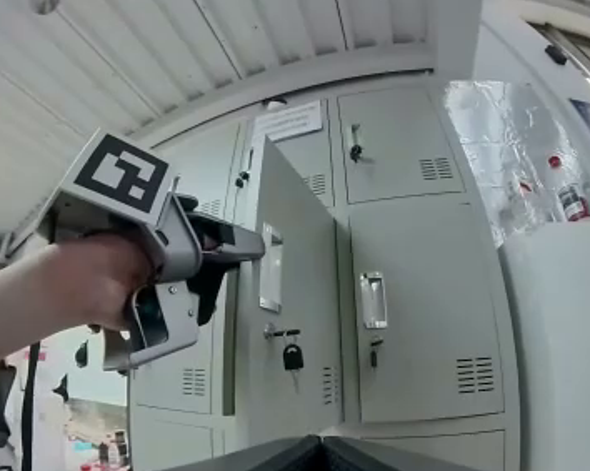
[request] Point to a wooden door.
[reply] I can't answer that: there isn't a wooden door in the photo.
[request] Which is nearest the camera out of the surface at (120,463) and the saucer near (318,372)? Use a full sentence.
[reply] This image doesn't seem to have a saucer in it.
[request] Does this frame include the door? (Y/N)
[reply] Y
